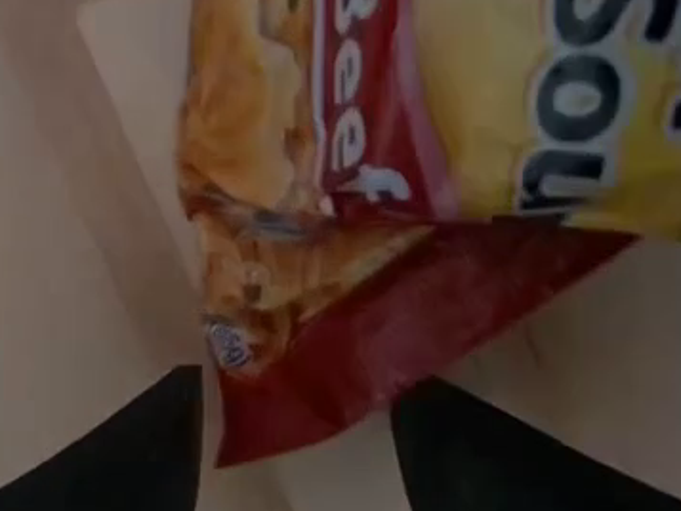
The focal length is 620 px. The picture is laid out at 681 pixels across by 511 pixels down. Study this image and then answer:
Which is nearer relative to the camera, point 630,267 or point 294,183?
point 294,183

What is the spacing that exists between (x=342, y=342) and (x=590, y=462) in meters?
0.031

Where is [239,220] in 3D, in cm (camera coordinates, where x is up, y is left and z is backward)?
(0.5, 1.4, -8.4)

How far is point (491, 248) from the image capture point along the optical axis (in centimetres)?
6.6

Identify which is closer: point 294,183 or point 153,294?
point 294,183

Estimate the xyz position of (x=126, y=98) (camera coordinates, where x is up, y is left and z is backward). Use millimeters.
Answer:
(28, 38, -108)

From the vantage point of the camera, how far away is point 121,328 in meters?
0.112

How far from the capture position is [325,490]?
0.114 meters

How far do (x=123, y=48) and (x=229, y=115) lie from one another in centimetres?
4.0

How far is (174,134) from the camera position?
0.108 meters

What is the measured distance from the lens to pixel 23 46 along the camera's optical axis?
0.107m

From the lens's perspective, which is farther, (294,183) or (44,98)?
(44,98)

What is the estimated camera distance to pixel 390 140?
0.060 metres

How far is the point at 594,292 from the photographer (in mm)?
110

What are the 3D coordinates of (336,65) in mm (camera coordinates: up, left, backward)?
(20, 1, -67)

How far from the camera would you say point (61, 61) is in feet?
0.352

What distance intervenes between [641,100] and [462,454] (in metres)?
0.048

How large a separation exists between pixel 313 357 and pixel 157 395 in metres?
0.026

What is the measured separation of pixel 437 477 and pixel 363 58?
5.8 cm

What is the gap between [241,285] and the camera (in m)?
0.085

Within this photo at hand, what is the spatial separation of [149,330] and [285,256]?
0.044m
